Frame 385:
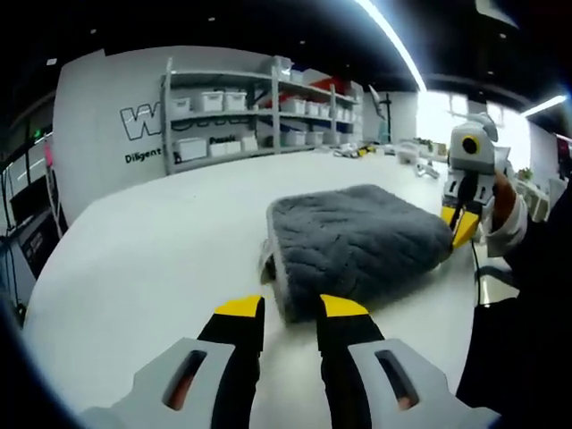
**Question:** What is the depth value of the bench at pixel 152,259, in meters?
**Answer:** Close to 0.218 meters.

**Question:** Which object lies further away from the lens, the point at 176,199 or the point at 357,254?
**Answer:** It's the point at 176,199.

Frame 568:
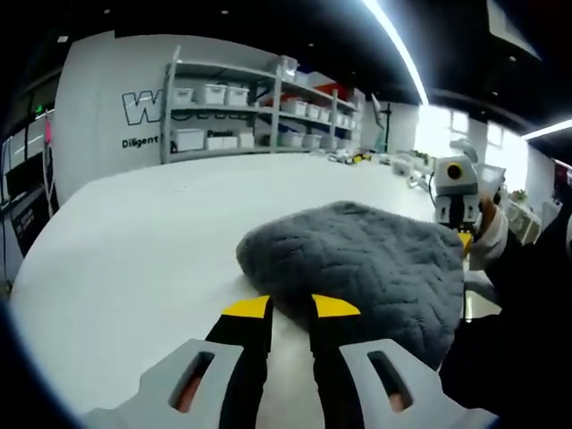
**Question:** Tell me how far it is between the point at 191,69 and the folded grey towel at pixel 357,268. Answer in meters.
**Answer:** Close to 2.759 meters.

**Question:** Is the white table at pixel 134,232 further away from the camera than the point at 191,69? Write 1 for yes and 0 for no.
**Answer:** 0

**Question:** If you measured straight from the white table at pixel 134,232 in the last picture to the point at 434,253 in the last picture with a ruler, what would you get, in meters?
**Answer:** I'd say 0.404 meters.

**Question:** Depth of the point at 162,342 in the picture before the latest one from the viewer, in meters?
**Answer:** Approximately 0.107 meters.

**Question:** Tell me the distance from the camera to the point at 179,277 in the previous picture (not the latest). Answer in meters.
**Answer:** That's 0.190 meters.

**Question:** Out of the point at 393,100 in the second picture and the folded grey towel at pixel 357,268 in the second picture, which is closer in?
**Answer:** That would be the folded grey towel at pixel 357,268 in the second picture.

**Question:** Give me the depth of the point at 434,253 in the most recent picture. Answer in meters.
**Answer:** The depth is 0.132 meters.

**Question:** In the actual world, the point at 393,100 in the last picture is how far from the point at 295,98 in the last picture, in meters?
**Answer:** 3.535 meters

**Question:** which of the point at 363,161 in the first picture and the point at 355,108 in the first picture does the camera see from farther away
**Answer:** Looks like the point at 355,108 in the first picture.

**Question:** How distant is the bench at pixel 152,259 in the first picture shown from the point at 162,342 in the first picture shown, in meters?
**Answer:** Around 0.150 meters, point to point.

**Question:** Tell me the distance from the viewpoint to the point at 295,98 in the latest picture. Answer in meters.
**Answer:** Around 3.418 meters.

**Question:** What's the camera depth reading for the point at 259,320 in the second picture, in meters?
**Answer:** Depth: 0.080 meters.

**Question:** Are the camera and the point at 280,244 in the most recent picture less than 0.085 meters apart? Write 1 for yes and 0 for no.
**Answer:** 0

